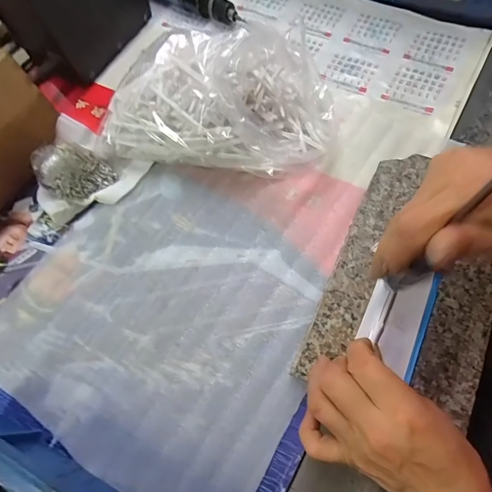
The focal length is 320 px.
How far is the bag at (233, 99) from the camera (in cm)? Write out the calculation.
Edge pixels: (110, 100), (334, 129)
Physical size ~ 23.5 cm
Size in pixels = sqrt((334 - 110)**2 + (129 - 100)**2) = 226 px
Depth = focal length * physical size / size in pixels = 320 * 23.5 / 226 = 33.3 cm
